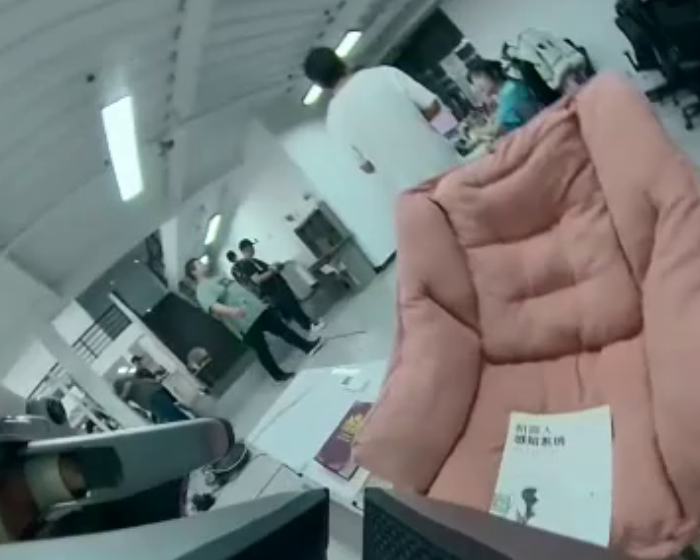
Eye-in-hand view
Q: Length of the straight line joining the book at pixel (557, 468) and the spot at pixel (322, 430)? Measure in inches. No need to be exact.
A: approx 30 in
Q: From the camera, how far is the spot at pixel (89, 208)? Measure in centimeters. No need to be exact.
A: It's about 260 cm away.
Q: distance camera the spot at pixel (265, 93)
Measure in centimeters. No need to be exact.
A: 367 cm or so.
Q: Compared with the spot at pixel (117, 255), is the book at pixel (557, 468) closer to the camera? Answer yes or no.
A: Yes
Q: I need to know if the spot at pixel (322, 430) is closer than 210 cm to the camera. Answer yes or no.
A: Yes
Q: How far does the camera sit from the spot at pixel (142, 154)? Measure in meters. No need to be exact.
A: That's 2.76 m.
